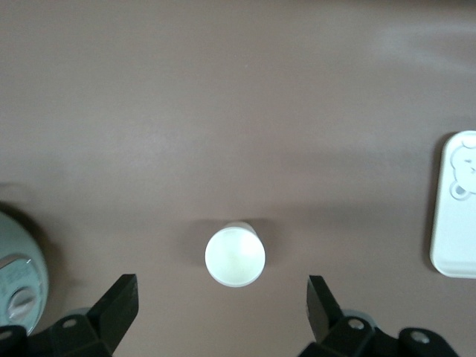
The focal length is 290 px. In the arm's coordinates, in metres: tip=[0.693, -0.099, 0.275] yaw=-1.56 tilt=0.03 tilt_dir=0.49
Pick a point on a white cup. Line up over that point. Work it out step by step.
White cup: at (235, 256)
Going straight down, the gripper lands at: (236, 210)
Gap right in the picture ≈ 0.000 m
Gap up in the picture ≈ -0.046 m
Picture right, in the arm's axes = (cos(yaw), sin(yaw)) = (cos(-1.56), sin(-1.56)) = (0.011, -1.000)
Picture up, in the arm's axes = (-sin(yaw), cos(yaw)) = (1.000, 0.011)
Move = gap right · picture right + gap up · picture up = 0.000 · (0.011, -1.000) + (-0.046) · (1.000, 0.011) = (-0.046, -0.001) m
Target = tip + move = (0.693, -0.099) + (-0.046, -0.001) = (0.647, -0.100) m
Length of the move = √((-0.046)² + (-0.001)²) = 0.046 m
Lined up before the move (within 0.02 m)? 0.046 ≥ 0.02, so no
